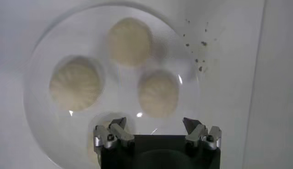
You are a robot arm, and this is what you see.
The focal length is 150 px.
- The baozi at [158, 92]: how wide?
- About 8.7 centimeters.
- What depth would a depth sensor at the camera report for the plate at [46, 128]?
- About 26.9 centimeters.
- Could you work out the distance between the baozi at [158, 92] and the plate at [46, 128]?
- About 21.9 centimeters.
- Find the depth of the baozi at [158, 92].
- About 31.3 centimeters.
